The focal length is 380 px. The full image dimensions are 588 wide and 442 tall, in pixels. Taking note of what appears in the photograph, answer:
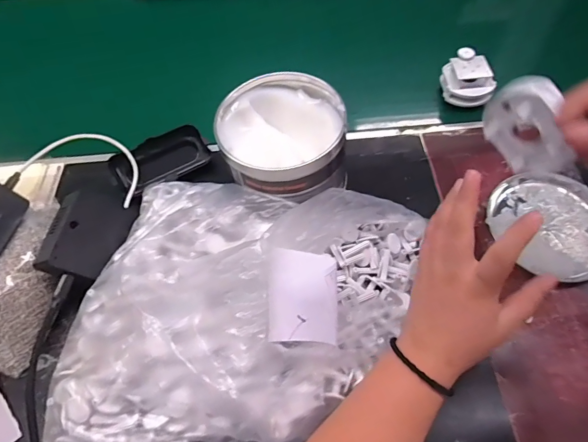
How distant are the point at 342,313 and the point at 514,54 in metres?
0.905

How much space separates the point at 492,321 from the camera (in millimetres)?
267

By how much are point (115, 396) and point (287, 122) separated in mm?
299

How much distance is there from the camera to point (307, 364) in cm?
33.4

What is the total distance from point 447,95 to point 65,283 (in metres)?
0.474

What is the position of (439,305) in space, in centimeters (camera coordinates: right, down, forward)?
(10.7, 6.1, 27.1)

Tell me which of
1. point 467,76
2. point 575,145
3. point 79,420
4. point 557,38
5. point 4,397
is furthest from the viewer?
point 557,38

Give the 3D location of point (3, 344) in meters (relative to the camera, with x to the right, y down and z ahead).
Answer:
(-0.253, 0.109, 0.366)

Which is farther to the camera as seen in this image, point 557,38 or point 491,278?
point 557,38

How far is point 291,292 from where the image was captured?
328mm

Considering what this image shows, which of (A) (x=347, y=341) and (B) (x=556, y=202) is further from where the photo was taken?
(B) (x=556, y=202)

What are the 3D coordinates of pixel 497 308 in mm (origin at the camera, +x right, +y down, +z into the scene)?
(150, 65, 269)

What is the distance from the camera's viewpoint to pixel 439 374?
0.892 ft

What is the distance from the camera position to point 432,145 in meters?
0.462

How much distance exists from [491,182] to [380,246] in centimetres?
16.1

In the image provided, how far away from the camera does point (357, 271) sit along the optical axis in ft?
1.239

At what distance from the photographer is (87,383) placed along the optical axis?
0.307 metres

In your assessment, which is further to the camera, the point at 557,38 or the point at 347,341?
the point at 557,38

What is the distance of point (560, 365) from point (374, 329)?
171 millimetres

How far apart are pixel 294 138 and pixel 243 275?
0.191 m

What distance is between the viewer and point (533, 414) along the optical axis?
305 mm

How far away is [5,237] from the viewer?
387 millimetres

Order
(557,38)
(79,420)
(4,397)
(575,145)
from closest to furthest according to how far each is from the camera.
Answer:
1. (575,145)
2. (79,420)
3. (4,397)
4. (557,38)
